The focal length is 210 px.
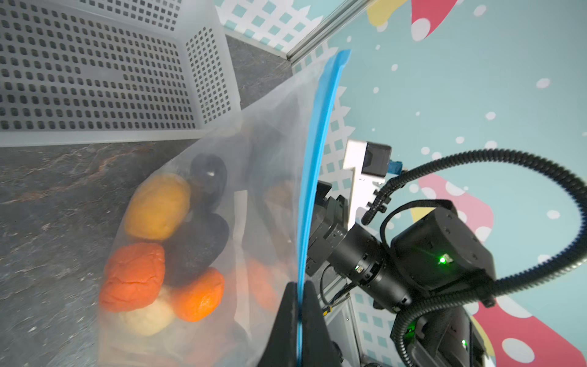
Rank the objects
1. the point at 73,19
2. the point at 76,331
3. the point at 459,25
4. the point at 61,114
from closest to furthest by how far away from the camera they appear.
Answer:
the point at 76,331, the point at 61,114, the point at 73,19, the point at 459,25

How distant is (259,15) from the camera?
556 mm

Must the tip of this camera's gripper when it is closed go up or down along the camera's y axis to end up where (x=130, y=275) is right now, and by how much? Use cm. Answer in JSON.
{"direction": "down", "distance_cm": 5.2}

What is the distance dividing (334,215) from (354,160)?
0.058 m

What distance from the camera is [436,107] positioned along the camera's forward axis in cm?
48.7

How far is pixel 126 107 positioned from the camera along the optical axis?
1.145ft

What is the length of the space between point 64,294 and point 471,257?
0.468m

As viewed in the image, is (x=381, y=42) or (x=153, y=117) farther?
(x=381, y=42)

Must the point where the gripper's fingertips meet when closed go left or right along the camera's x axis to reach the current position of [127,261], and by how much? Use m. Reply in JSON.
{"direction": "left", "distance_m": 0.198}

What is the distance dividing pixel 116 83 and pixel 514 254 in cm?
81.1

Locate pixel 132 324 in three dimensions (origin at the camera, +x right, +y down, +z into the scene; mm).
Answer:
(-190, 159, 237)

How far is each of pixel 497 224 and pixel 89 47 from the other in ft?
2.675

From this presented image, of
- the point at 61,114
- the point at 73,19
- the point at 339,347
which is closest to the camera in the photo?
the point at 61,114

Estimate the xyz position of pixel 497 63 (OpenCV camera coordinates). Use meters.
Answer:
(0.403, -0.213, 0.412)

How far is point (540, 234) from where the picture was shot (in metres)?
0.398

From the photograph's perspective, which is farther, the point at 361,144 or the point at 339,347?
the point at 339,347

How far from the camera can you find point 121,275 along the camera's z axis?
229 mm

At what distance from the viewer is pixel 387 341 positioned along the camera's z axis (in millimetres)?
636

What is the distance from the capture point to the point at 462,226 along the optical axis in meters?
0.195

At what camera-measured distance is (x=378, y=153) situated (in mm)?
209

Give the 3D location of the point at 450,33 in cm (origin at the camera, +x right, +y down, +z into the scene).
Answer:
(34.0, -29.8, 45.7)

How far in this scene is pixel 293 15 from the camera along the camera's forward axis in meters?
0.581

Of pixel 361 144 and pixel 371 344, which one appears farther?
pixel 371 344

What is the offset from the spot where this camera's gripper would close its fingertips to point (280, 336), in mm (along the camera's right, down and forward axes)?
(-5, -4, -30)

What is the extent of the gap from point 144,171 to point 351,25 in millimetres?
638

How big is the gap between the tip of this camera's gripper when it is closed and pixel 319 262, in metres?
0.121

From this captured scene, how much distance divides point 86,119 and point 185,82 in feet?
0.585
